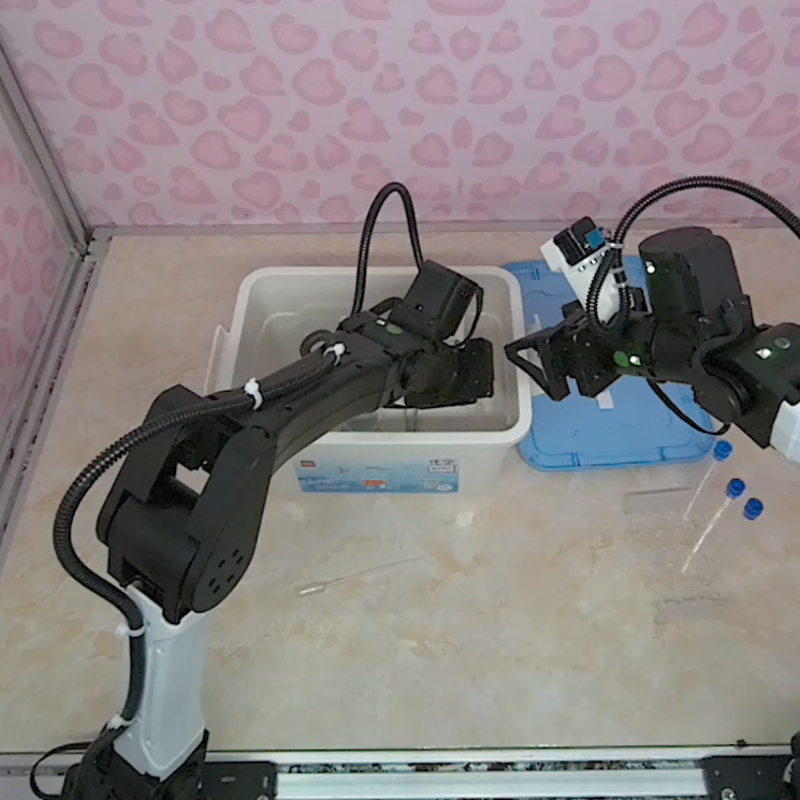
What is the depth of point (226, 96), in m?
1.087
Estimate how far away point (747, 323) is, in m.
0.616
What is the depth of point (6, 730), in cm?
79.5
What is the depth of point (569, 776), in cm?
76.9
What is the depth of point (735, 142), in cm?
115.5
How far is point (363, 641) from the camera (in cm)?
84.8
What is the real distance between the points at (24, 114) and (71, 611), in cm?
63.7
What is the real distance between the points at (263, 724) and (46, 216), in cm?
77.4
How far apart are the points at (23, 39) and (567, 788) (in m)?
1.050
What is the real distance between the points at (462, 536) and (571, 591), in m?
0.134
